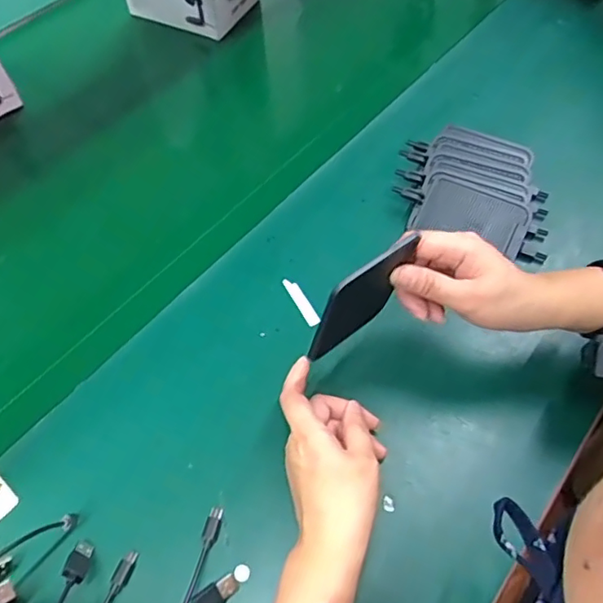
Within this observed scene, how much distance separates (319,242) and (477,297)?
0.208 meters

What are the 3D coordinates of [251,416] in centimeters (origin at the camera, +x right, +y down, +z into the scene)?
(-4.0, 9.3, 44.2)

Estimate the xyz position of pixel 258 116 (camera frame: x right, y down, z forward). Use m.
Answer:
(-0.065, -0.279, 0.827)

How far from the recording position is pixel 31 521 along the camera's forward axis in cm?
40.3

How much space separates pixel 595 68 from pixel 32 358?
80.1 cm

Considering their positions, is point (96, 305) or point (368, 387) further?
point (96, 305)

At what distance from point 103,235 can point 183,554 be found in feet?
1.618

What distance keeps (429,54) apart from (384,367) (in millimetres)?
642

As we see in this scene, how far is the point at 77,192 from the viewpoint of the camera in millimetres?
733

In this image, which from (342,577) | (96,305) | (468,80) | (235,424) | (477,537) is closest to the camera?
(342,577)

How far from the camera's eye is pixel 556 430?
0.430 meters

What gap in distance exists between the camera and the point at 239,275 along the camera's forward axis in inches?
20.50

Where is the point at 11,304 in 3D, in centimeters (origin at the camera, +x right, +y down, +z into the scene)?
(-37.4, 0.4, 70.6)

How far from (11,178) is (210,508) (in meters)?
0.508

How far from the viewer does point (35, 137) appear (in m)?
0.690

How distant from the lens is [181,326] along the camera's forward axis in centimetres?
48.8

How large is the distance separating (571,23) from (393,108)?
0.288m

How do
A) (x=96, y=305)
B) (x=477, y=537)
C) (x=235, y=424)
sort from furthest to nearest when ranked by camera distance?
(x=96, y=305) > (x=235, y=424) > (x=477, y=537)

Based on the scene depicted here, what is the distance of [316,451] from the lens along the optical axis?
1.182 ft

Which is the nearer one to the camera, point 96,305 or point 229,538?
point 229,538

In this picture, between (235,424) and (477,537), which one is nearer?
(477,537)

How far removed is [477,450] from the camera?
426 millimetres

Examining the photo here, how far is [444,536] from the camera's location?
1.293ft
